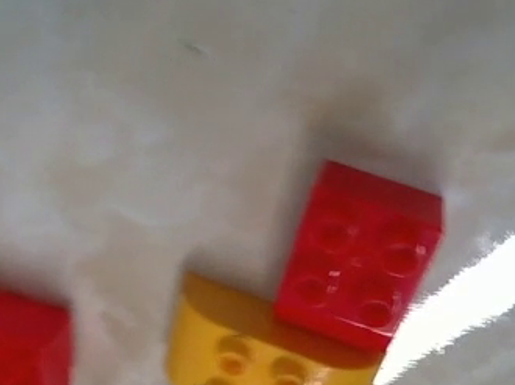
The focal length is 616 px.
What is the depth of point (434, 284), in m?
0.164
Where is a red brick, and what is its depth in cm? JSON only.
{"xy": [361, 253], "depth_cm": 14.4}
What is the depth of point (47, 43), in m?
0.162
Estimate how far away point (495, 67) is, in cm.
13.5
